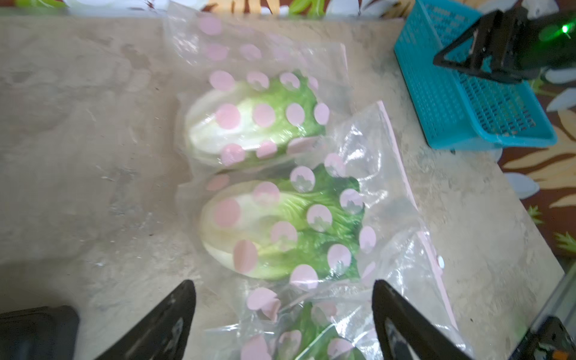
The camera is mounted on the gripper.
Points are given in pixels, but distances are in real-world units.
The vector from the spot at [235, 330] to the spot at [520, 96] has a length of 72.2 centimetres.
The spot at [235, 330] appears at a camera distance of 23.3 centimetres.
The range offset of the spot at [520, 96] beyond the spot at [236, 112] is 24.6 centimetres.
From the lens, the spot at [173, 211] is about 25.1 centimetres away.
